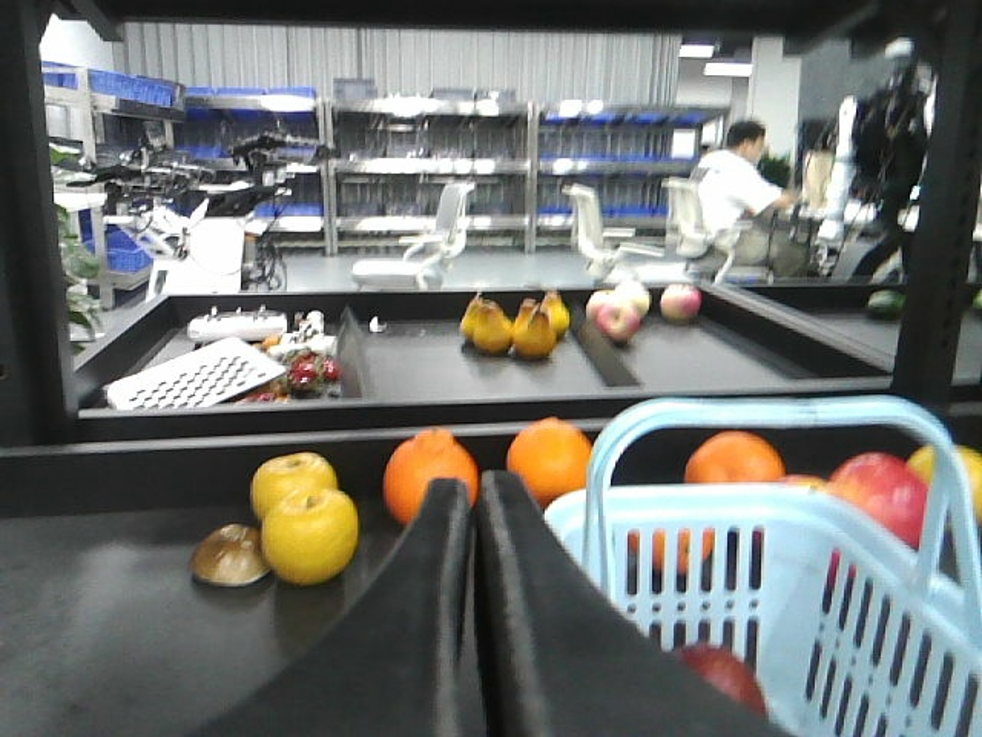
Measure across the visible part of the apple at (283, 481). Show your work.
Actual size ≈ 7.6 cm
Opposite edges: (250, 496), (328, 462)
Apparent size = √((328 - 250)² + (496 - 462)²) = 85 px
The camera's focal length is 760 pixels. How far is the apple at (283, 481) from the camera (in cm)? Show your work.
Distance = focal length · actual size / apparent size = 760 · 7.6 / 85 = 68.0 cm
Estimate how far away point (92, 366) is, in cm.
107.1
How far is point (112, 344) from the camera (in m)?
1.155
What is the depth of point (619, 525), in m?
0.462
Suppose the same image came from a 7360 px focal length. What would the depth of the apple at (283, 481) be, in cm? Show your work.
Distance = focal length · actual size / apparent size = 7360 · 7.6 / 85 = 658.1 cm
